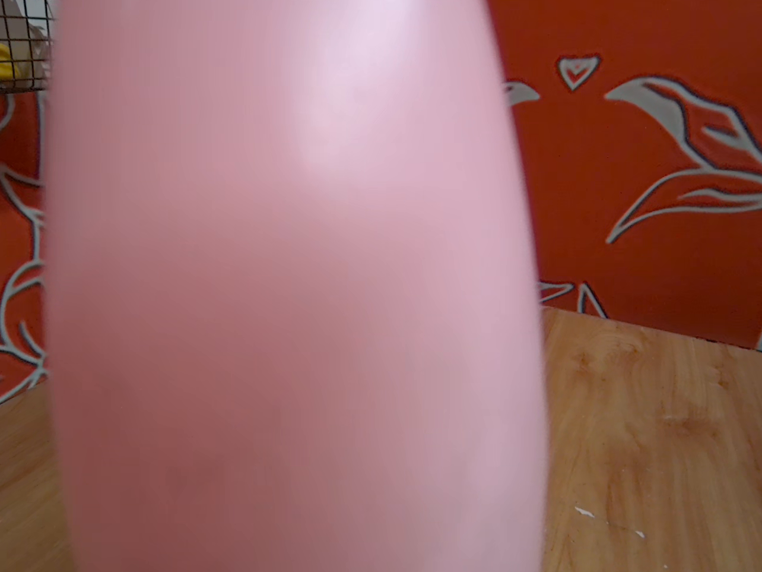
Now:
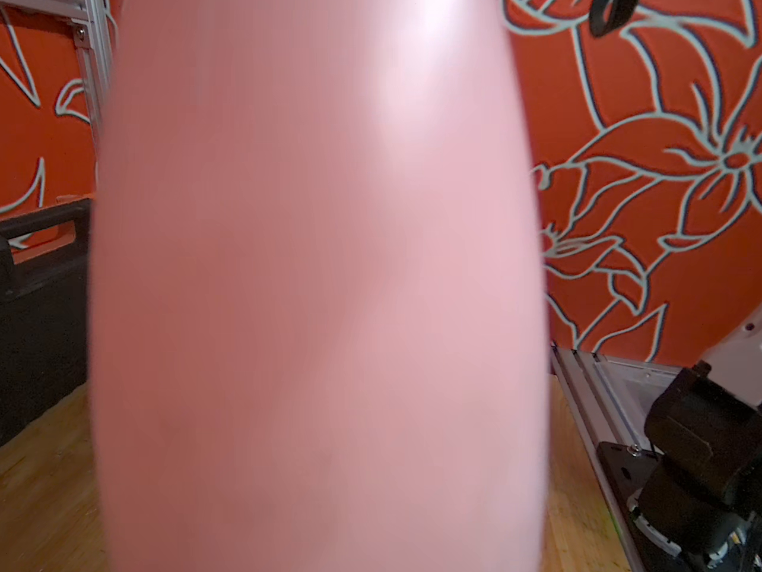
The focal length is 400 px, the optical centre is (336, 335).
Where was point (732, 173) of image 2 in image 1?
out of view
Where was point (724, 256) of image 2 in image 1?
out of view
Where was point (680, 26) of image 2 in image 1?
out of view
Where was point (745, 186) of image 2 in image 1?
out of view
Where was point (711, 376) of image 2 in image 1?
moved
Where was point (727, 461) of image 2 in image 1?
out of view
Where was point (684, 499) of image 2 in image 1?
moved
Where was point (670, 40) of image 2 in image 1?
out of view
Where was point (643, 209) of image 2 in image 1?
out of view
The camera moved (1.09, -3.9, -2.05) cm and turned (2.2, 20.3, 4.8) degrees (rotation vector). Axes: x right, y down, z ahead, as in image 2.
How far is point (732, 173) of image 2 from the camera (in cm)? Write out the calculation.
Same point in image 1: out of view, so can't triangulate
Depth ~ 48.7 cm
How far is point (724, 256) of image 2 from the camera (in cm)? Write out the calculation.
Same point in image 1: out of view, so can't triangulate
Depth ~ 52.8 cm
